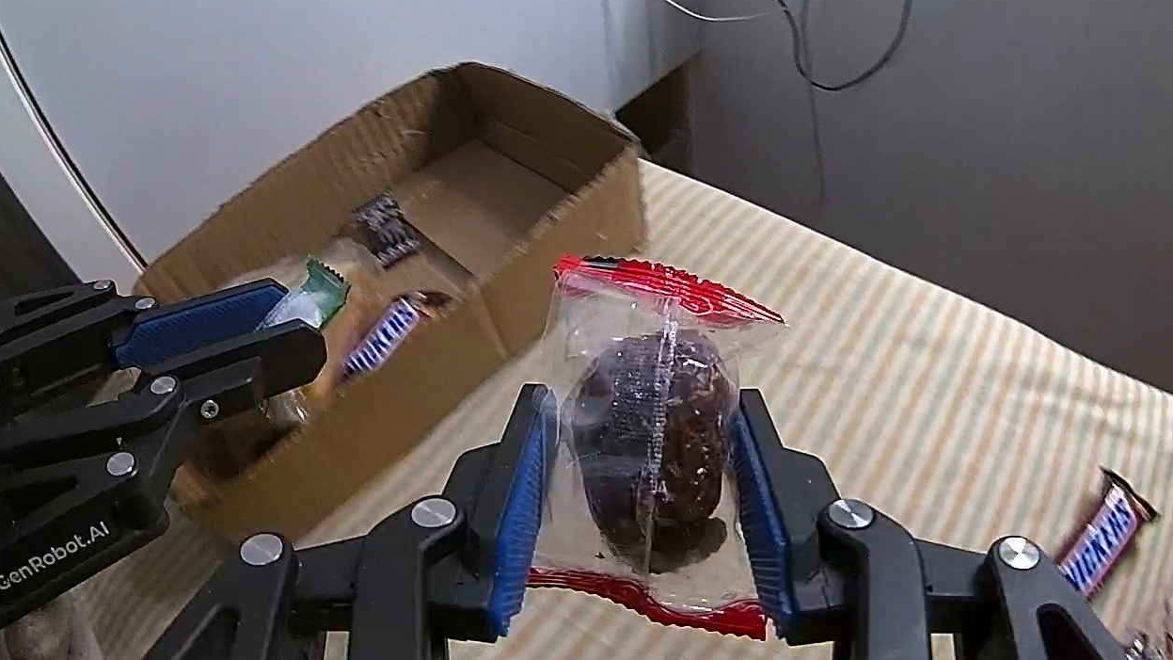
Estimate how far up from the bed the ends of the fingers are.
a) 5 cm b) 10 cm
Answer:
b) 10 cm
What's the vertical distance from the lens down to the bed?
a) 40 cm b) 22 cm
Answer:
b) 22 cm
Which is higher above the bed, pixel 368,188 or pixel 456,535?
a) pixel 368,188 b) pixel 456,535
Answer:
b) pixel 456,535
